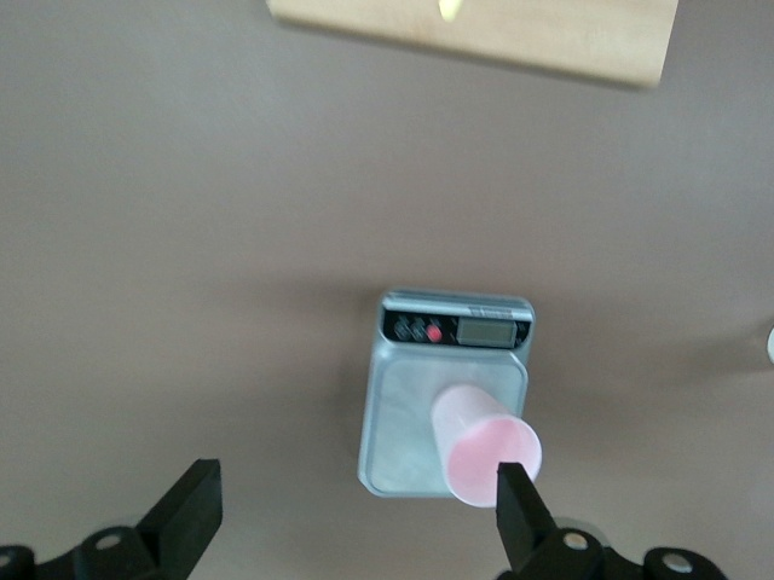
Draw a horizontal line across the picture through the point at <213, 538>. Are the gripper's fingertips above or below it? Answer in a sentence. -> The gripper's fingertips appear above the point at <213, 538> in the picture.
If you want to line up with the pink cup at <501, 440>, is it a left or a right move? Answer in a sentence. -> It's right for the pink cup at <501, 440>.
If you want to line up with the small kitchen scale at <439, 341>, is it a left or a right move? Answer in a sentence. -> It's right for the small kitchen scale at <439, 341>.
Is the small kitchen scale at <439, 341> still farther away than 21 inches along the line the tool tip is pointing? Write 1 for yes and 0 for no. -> 0
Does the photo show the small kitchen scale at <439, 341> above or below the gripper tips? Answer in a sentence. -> In the photo, the small kitchen scale at <439, 341> is above the gripper tips.
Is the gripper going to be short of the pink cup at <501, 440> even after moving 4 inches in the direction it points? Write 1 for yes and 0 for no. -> 1
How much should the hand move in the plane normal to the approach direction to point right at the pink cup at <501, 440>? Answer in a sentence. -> Go 3.6 inches to the right and 2.4 inches down.
